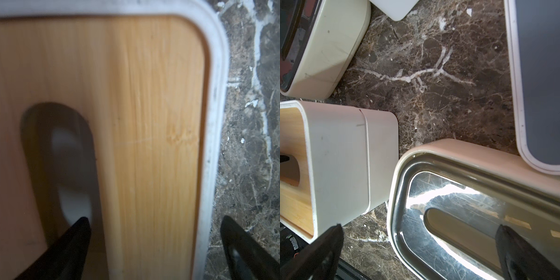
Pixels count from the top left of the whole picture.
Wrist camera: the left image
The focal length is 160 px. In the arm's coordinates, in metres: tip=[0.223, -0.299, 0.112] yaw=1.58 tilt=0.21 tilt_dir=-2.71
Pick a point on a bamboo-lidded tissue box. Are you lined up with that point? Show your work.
Bamboo-lidded tissue box: pixel (152, 121)
Spot straight below the gripper: (154, 224)
Offset right in the picture ≈ 0.002 m
Offset up in the picture ≈ 0.063 m
Picture right, in the arm's axes = (cos(yaw), sin(yaw)) = (cos(1.58), sin(1.58)) = (-0.009, 1.000)
Picture up, in the arm's axes = (-sin(yaw), cos(yaw)) = (-1.000, -0.009)
Move = offset right · picture right + offset up · picture up = 0.002 · (-0.009, 1.000) + 0.063 · (-1.000, -0.009) = (-0.063, 0.001) m
Goal = tip + move = (0.223, -0.299) + (-0.063, 0.001) = (0.160, -0.298) m
Distance to move = √((-0.063)² + 0.001²) = 0.063 m
Lined up (within 0.02 m)? 0.063 ≥ 0.02, so no
